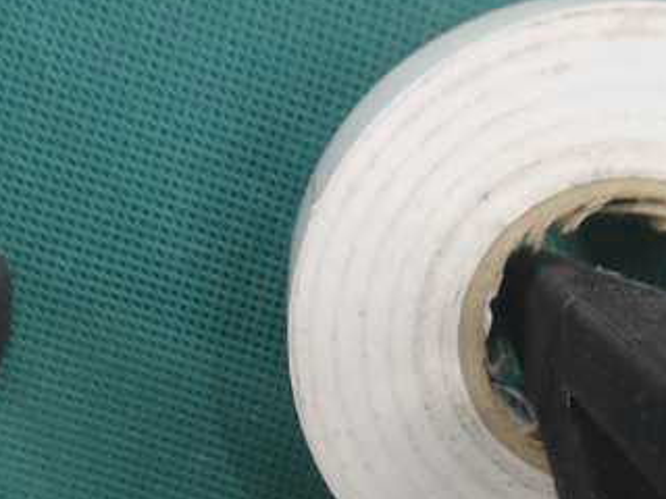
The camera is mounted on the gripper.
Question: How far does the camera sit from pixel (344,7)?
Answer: About 16.5 centimeters

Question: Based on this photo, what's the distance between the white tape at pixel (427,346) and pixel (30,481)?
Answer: About 5.9 centimeters

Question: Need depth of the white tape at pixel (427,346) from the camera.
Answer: About 15.6 centimeters

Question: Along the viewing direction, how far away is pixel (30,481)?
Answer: About 17.6 centimeters

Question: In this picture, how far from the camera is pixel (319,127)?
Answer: About 16.8 centimeters

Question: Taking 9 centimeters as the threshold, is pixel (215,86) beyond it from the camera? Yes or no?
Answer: Yes

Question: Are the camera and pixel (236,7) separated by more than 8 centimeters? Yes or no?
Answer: Yes

